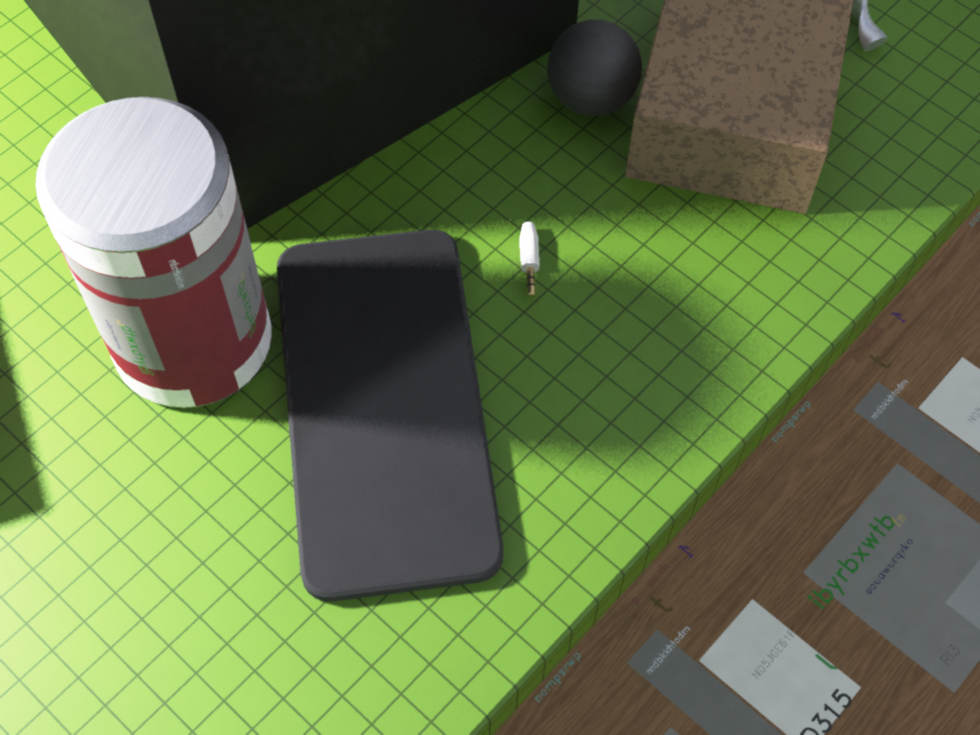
**Question:** What's the depth to the box located at x=741, y=98? A rough figure will do.
**Answer:** 59 cm

**Question:** In this picture, how far from the camera is the phone located at x=385, y=418? A rough figure will do.
**Answer:** 56 cm

**Question:** Depth reading at the can located at x=158, y=248? A rough figure will do.
**Answer:** 47 cm

**Question:** I'd like to know the distance between the can located at x=158, y=248 and the phone located at x=385, y=418. A rough figure will do.
**Answer:** 13 cm

**Question:** How long would a straight line from the ball located at x=594, y=67 to the box located at x=741, y=98 be? A rough figure will do.
**Answer:** 7 cm

**Question:** The ball located at x=594, y=67 — depth? A rough figure will do.
**Answer:** 61 cm

**Question:** Report the depth value at the surface at x=59, y=110. A rough figure will do.
**Answer:** 65 cm

**Question:** Need depth of the surface at x=807, y=203 from the camera. A rough figure will do.
**Answer:** 61 cm

